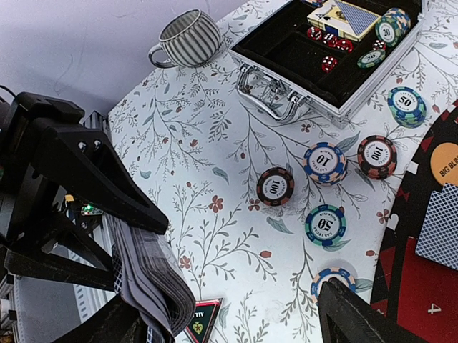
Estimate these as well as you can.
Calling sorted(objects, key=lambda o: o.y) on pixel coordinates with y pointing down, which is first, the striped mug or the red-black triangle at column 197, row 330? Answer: the striped mug
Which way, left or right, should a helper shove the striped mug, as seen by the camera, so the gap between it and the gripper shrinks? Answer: right
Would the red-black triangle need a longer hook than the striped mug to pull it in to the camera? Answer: no
